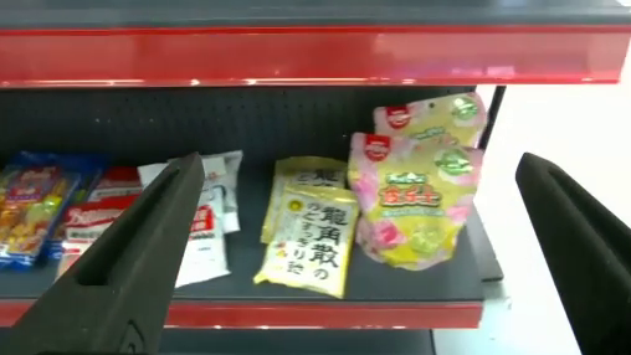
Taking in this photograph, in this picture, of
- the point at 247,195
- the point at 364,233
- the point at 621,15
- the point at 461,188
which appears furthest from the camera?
the point at 247,195

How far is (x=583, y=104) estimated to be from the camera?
5.480ft

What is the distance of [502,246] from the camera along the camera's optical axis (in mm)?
1244

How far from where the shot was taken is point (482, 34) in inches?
11.02

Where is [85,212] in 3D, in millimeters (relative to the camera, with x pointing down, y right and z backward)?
(58, -376, -674)

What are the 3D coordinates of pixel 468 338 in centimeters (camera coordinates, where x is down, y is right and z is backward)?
(42.7, 40.7, -106.3)

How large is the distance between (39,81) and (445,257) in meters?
0.546

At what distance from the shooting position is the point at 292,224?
656mm

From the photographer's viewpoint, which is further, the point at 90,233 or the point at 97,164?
the point at 97,164

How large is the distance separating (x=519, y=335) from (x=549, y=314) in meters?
0.117

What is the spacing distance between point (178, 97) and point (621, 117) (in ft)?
5.731

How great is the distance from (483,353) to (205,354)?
27.48 inches

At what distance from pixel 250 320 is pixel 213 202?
195mm

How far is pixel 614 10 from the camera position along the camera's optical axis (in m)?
0.277

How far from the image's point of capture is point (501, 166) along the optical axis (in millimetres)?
1463

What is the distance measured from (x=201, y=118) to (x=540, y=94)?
1.535 meters

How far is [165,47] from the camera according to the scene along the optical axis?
0.968 ft

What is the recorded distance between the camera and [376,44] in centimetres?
28.6

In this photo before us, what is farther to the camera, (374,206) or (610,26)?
(374,206)

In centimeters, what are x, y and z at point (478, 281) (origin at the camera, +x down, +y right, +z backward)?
(15.7, 24.7, -60.7)

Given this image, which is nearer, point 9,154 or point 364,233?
point 364,233

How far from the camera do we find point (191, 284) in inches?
24.31

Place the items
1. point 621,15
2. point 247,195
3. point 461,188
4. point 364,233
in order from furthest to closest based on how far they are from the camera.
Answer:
point 247,195
point 364,233
point 461,188
point 621,15
